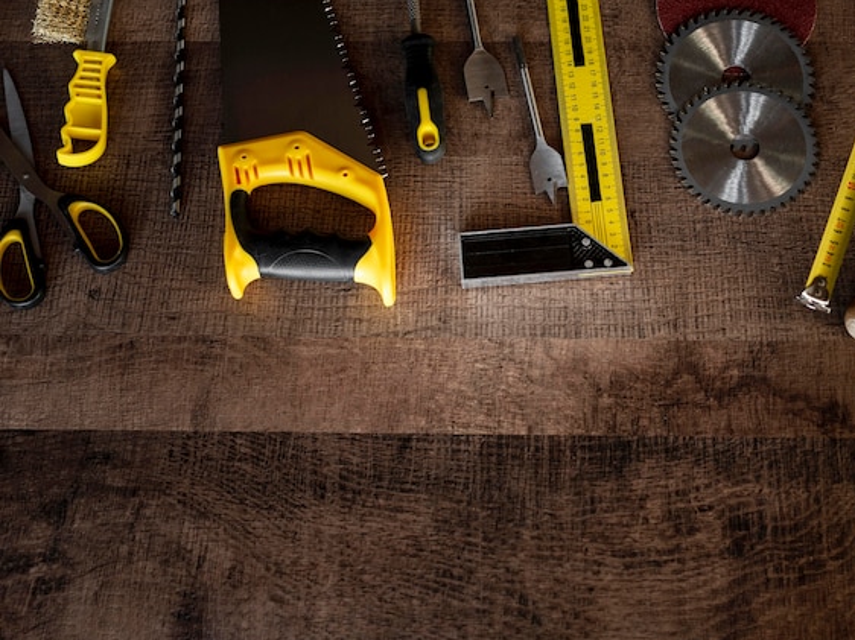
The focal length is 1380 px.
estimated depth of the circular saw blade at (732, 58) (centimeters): 110
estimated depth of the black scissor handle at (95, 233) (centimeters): 109
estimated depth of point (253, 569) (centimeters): 102
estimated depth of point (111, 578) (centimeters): 102
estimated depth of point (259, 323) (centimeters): 107
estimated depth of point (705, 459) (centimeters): 103
